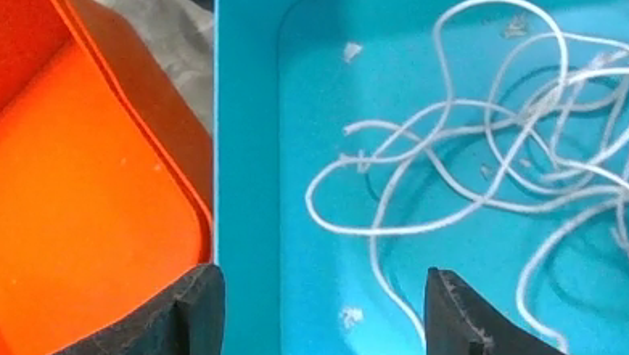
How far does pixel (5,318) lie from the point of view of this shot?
376 millimeters
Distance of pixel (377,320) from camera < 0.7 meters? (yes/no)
yes
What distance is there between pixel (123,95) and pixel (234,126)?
54 millimeters
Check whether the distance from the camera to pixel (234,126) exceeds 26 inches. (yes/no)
no
